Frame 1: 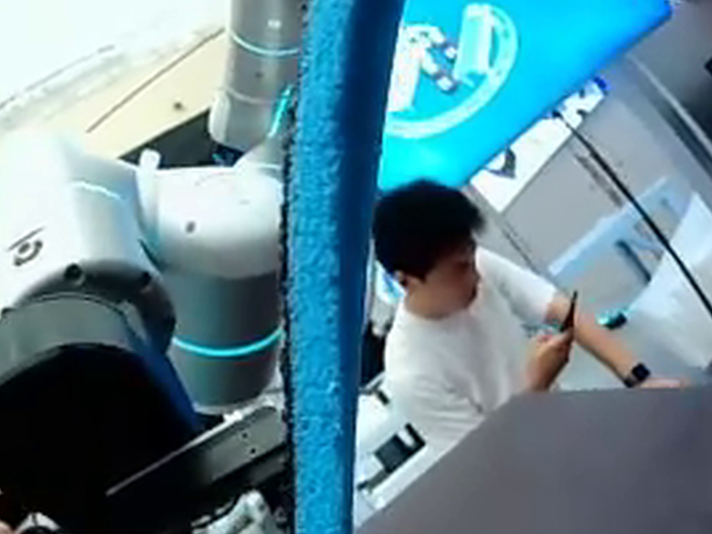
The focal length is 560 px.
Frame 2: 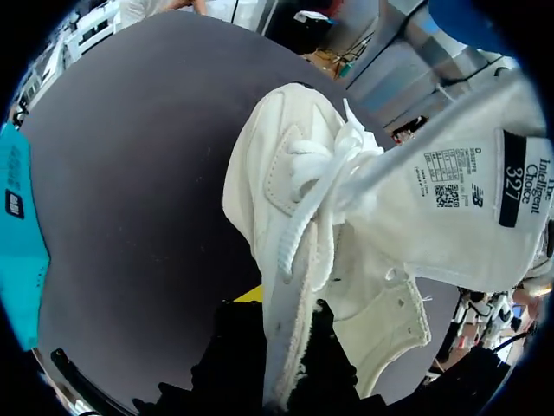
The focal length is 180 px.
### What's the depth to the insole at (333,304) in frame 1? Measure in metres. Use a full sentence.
Relative to the camera, the insole at (333,304) in frame 1 sits at a depth of 0.06 m.

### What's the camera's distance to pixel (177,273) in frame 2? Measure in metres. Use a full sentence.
The camera sees pixel (177,273) in frame 2 at a depth of 0.18 m.

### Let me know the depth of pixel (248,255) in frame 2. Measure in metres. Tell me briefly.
Pixel (248,255) in frame 2 is at a depth of 0.20 m.

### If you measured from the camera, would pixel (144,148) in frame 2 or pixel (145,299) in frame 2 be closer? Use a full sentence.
Checking pixel (144,148) in frame 2 against pixel (145,299) in frame 2, the one with less depth is pixel (145,299) in frame 2.

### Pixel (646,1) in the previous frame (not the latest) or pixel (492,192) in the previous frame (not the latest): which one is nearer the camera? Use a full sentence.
Looking at pixel (646,1) in the previous frame (not the latest) and pixel (492,192) in the previous frame (not the latest), the camera sits closer to pixel (646,1) in the previous frame (not the latest).

